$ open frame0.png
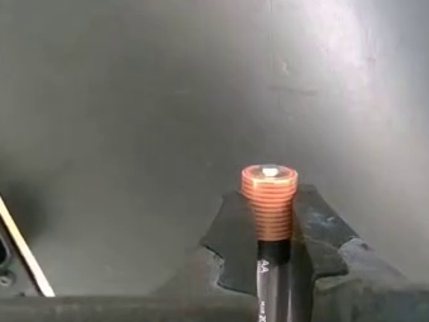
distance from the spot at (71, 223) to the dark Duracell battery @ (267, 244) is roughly 14.7 cm
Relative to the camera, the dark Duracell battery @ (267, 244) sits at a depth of 9.1 cm.
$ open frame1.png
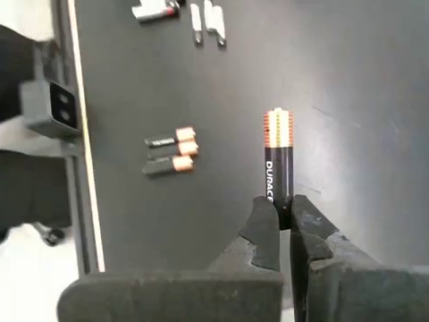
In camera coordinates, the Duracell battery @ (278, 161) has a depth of 10.2 cm.
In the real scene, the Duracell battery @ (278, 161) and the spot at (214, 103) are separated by 22.5 cm, point to point.
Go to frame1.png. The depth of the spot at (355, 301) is 4.2 cm.
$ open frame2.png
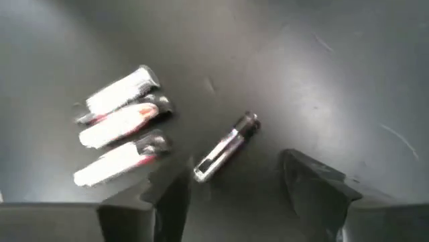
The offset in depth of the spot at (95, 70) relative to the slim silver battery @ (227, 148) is 2.4 cm.
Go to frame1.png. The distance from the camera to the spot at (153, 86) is 32.8 cm.
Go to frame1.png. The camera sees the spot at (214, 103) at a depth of 31.6 cm.
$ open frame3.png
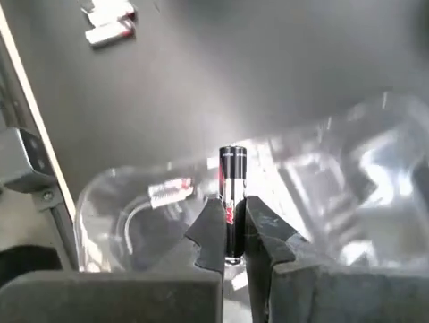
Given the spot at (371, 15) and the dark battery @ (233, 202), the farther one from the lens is the spot at (371, 15).
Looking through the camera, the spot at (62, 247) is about 25.4 cm away.
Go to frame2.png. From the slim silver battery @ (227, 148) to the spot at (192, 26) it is 7.7 cm.
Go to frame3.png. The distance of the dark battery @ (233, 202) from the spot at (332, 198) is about 23.4 cm.
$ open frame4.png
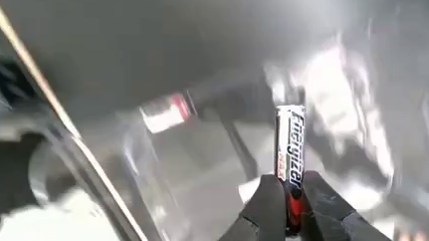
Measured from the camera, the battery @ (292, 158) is 10.0 cm away.
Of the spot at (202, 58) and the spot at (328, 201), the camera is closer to the spot at (328, 201).
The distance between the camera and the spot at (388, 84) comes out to 26.9 cm.
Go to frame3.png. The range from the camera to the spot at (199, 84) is 31.6 cm.
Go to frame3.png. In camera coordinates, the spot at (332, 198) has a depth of 30.3 cm.
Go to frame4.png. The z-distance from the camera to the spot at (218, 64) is 29.1 cm.
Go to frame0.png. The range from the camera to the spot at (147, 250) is 21.1 cm.
